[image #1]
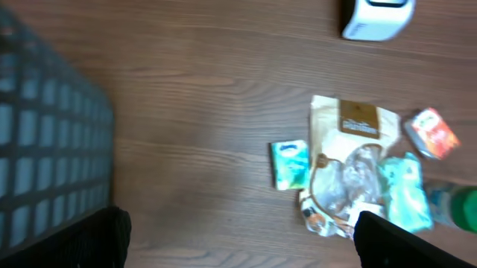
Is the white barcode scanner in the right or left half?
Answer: right
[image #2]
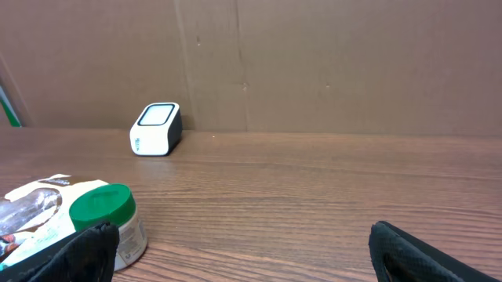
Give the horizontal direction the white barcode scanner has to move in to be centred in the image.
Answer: right
